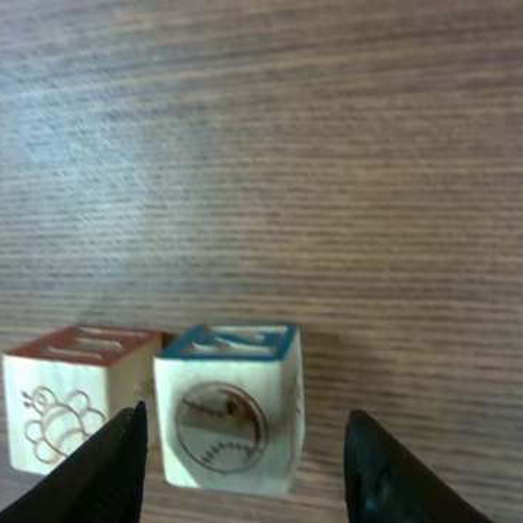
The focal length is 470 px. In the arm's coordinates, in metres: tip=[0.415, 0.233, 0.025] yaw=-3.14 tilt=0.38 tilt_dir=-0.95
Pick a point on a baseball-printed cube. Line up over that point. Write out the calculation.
Baseball-printed cube: at (228, 369)
Going straight down, the gripper lands at: (249, 422)
Gap right in the picture ≈ -0.004 m
Gap up in the picture ≈ 0.011 m
Picture right, in the arm's axes = (cos(yaw), sin(yaw)) = (cos(-3.14), sin(-3.14)) = (-1.000, -0.002)
Picture up, in the arm's axes = (-sin(yaw), cos(yaw)) = (0.002, -1.000)
Move = gap right · picture right + gap up · picture up = -0.004 · (-1.000, -0.002) + 0.011 · (0.002, -1.000) = (0.004, -0.011) m
Target = tip + move = (0.415, 0.233) + (0.004, -0.011) = (0.419, 0.222) m
Length of the move = √(0.004² + (-0.011)²) = 0.012 m
Lined up before moving (within 0.02 m)? 0.012 < 0.02, so yes
